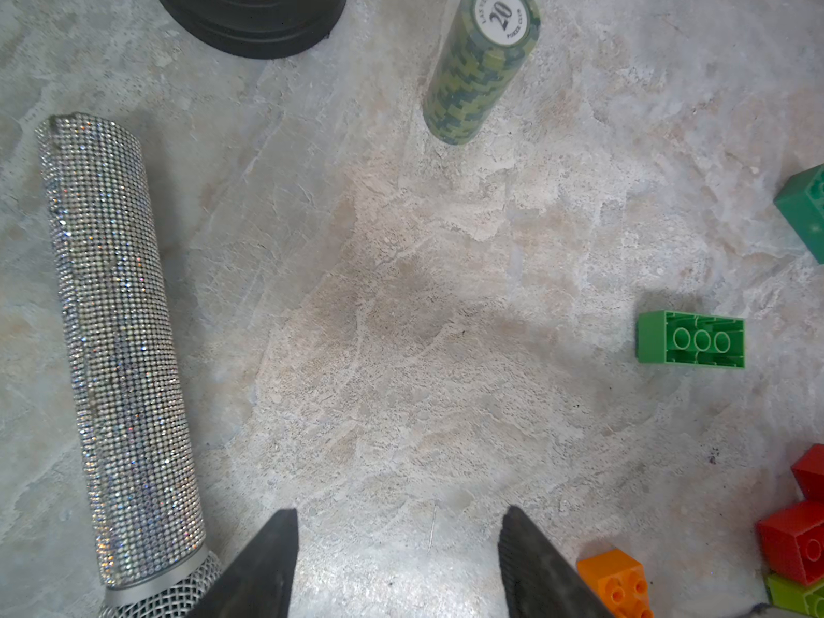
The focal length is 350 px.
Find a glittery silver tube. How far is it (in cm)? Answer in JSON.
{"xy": [152, 554], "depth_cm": 13.7}
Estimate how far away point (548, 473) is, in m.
0.21
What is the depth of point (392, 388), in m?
0.20
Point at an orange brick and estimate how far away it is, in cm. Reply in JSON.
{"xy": [611, 573], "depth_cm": 20.0}
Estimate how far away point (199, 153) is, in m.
0.19
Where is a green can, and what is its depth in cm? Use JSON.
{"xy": [491, 42], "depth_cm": 15.6}
